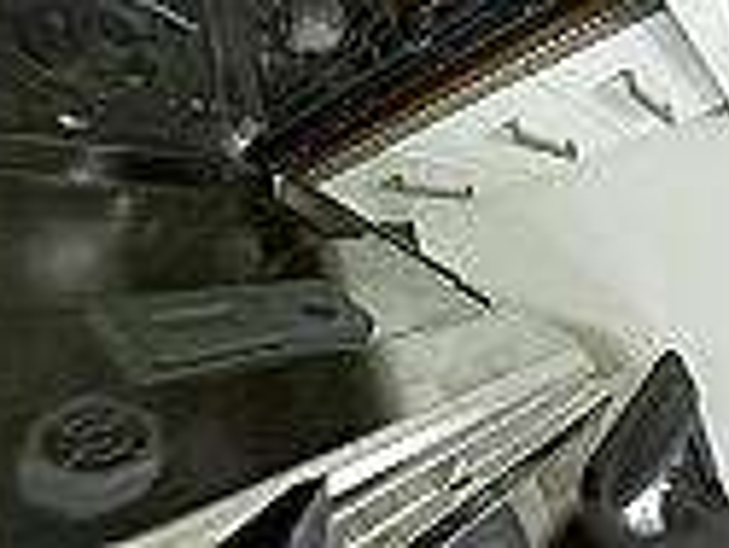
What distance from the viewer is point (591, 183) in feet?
3.608

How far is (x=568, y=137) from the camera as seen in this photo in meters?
0.957

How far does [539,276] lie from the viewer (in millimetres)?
1196

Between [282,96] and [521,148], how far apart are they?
0.437m

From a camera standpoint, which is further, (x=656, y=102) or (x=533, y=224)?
(x=533, y=224)

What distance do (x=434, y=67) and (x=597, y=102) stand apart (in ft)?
0.947

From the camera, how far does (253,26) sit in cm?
95.3

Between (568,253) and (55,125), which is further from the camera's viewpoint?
(568,253)

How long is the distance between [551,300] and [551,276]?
0.177 ft

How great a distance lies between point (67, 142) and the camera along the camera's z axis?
2.382ft

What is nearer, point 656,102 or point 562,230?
point 656,102

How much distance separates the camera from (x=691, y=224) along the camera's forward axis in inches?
38.95

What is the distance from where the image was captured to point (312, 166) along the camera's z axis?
920mm

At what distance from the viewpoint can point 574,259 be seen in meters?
1.141

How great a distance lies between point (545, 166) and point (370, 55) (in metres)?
0.509

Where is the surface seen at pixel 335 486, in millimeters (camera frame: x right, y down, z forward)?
(-15, 116, 289)

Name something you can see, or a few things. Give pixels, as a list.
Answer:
- round cap [84, 451]
- detergent tray [218, 317]
- dishwasher door [131, 329]

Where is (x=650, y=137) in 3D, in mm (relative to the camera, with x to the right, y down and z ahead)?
(574, -276, 1018)
